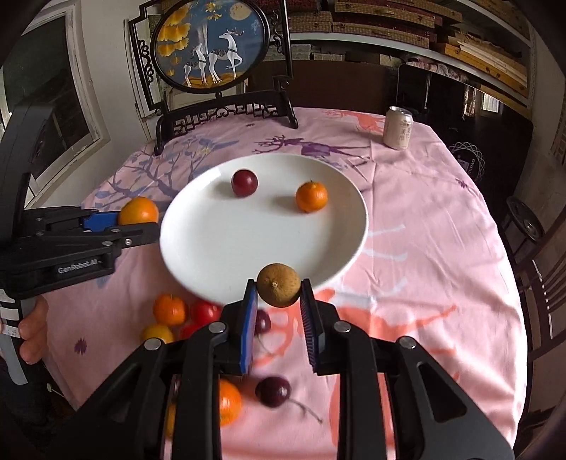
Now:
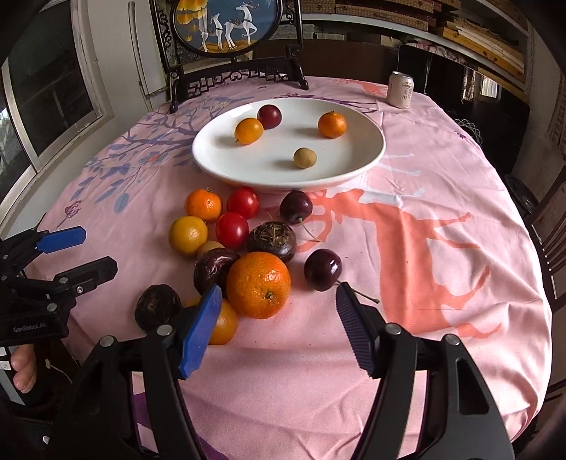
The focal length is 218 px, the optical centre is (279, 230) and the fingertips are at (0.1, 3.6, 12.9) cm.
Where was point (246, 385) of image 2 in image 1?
out of view
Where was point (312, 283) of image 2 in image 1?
[262, 403]
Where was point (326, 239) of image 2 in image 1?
[284, 353]
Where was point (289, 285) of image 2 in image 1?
[240, 404]
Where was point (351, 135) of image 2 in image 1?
[333, 207]
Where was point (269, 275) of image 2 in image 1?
[218, 404]
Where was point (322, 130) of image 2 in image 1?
[300, 204]
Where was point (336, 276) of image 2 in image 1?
[285, 398]
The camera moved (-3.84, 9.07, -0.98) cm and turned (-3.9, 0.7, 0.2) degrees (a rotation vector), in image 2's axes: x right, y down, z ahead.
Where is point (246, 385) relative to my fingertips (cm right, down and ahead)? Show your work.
In image 1: out of view, so can't triangulate
Depth ≈ 11.2 cm
Right of the camera ≈ -2.1 cm
Down from the camera ≈ 9.9 cm
From the fingertips = (right, down, depth) - fingertips = (-2.1, 9.9, 11.2) - (0.1, 3.6, 12.9) = (-2.2, 6.3, -1.7) cm
If I closed now, would that point be between the fingertips? no
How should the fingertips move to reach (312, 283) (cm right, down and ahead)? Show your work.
In image 1: (262, 403)
Lens distortion: too large to triangulate
Depth ≈ 15.2 cm
Right of the camera = (x - centre x) · depth / focal length = (312 - 279) · 15.2 / 218 = 2.3 cm
Down from the camera = (y - centre y) · depth / focal length = (283 - 230) · 15.2 / 218 = 3.7 cm
From the fingertips = (right, down, depth) - fingertips = (2.3, 3.7, 15.2) - (0.1, 3.6, 12.9) = (2.2, 0.1, 2.3) cm
If I closed now, would that point be between the fingertips? no
